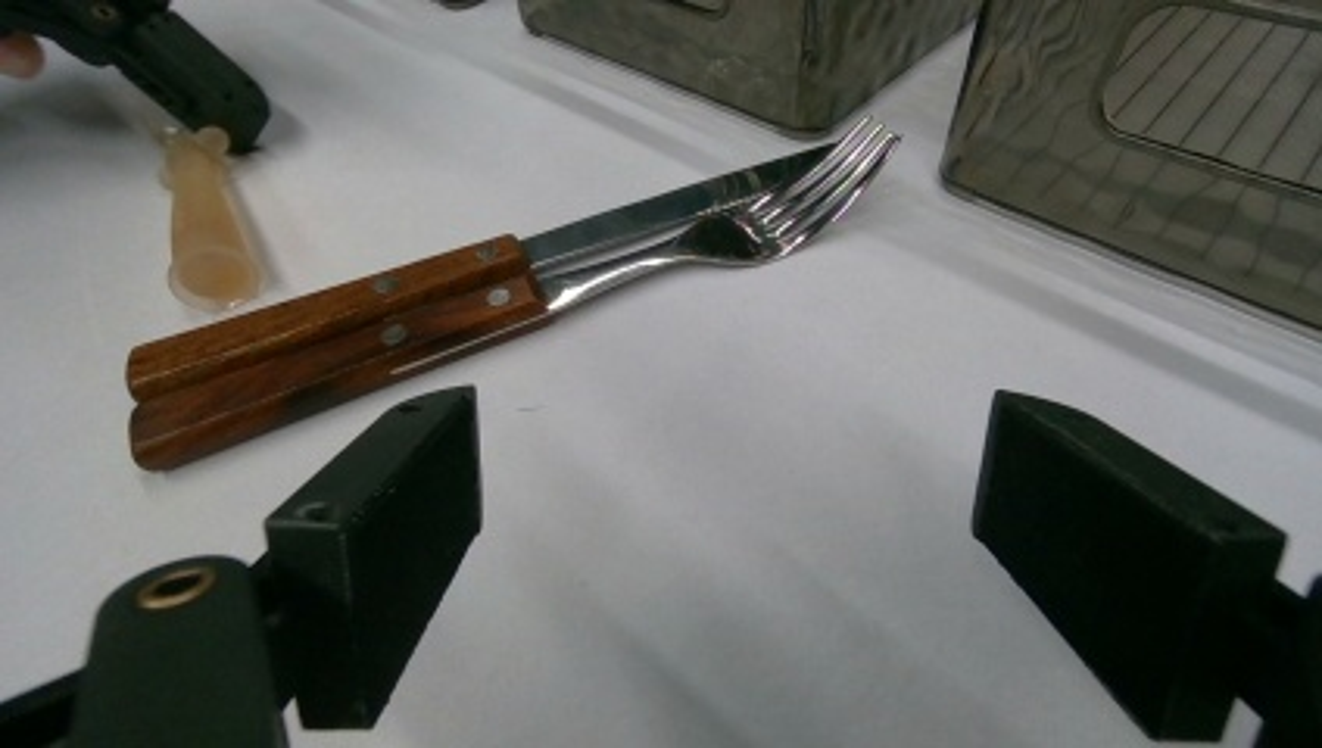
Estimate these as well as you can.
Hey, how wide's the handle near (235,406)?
0.6 inches
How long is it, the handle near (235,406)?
3.7 inches
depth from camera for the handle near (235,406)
6.0 inches
